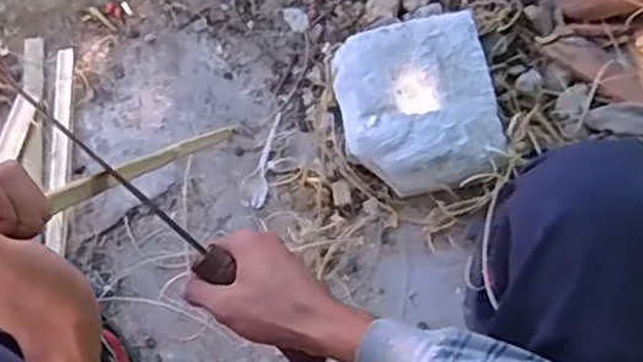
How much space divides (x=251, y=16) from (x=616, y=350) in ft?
2.654

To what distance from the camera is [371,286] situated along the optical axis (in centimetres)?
103.1

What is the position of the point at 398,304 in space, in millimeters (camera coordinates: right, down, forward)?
(106, 176, 1028)

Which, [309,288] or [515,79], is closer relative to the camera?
[309,288]

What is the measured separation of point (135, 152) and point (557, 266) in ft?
2.301

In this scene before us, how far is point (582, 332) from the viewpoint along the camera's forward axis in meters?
0.513

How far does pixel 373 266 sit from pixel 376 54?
0.299m

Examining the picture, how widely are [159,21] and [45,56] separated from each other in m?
0.187

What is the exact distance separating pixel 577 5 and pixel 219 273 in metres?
0.846

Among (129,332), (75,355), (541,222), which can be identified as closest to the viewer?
(75,355)

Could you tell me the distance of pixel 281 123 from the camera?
1.091 m

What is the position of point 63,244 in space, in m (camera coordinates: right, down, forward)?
(-0.361, 0.089, 0.967)

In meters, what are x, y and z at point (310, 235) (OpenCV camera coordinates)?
(-0.018, 0.078, 1.032)

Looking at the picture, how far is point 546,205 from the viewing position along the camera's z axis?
0.506m

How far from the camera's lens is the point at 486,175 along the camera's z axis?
3.288 ft

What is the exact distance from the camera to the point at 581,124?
1102 mm

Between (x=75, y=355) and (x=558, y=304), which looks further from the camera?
(x=558, y=304)

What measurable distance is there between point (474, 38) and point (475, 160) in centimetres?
17.7

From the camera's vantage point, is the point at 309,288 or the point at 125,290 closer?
the point at 309,288

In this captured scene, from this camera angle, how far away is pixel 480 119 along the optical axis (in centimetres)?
101.8

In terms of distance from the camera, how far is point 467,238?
1037mm

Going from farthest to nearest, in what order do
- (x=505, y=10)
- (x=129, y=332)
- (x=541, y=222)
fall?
(x=505, y=10) → (x=129, y=332) → (x=541, y=222)

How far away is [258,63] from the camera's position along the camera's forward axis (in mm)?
1126
